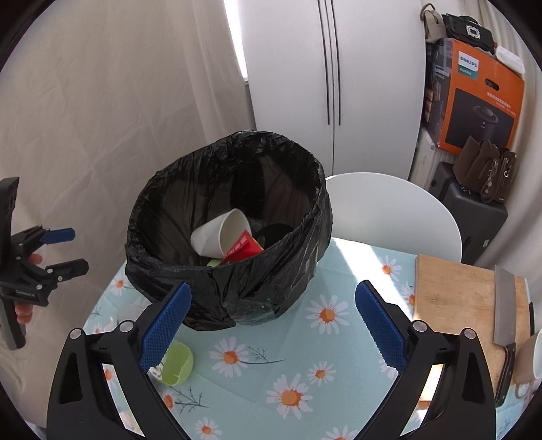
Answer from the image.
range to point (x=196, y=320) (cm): 18.6
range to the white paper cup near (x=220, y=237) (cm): 31.5
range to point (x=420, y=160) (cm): 87.3
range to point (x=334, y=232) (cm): 42.9
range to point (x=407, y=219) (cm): 36.8
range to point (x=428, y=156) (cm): 77.3
